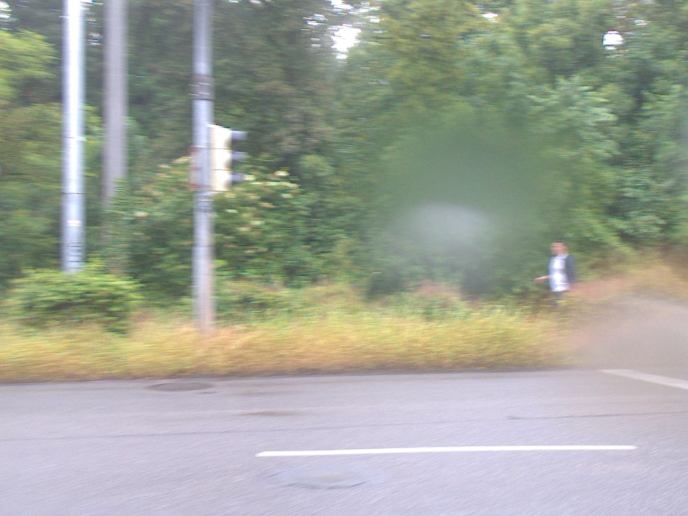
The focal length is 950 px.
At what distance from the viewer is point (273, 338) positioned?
1281 centimetres

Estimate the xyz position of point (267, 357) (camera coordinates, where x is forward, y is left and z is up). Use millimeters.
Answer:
(12615, 1006, -1255)

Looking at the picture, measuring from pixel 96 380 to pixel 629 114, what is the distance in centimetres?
2089

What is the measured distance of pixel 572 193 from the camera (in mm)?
21948

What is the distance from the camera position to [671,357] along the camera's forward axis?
46.5ft

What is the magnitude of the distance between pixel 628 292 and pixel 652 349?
1291mm

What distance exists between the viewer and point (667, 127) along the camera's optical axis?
23.5 m

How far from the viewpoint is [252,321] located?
13.3 meters

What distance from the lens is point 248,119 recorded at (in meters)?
27.5

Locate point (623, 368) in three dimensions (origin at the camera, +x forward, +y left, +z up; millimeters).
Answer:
(13346, -3945, -1487)

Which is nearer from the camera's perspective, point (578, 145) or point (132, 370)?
point (132, 370)

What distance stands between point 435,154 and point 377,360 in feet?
27.7

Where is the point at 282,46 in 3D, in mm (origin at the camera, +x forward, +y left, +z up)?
(23333, 1499, 4932)

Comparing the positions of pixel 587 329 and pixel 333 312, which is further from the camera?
pixel 587 329

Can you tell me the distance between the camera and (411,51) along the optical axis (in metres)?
25.0

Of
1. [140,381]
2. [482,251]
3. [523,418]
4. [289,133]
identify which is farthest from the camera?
[289,133]

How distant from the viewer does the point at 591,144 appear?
22998 mm

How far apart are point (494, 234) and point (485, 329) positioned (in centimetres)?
575

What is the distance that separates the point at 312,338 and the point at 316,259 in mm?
8599

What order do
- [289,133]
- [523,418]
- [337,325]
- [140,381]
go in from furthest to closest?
1. [289,133]
2. [337,325]
3. [140,381]
4. [523,418]

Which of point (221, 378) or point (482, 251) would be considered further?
point (482, 251)

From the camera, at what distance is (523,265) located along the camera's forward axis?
68.3ft

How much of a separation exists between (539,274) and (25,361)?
12071 mm
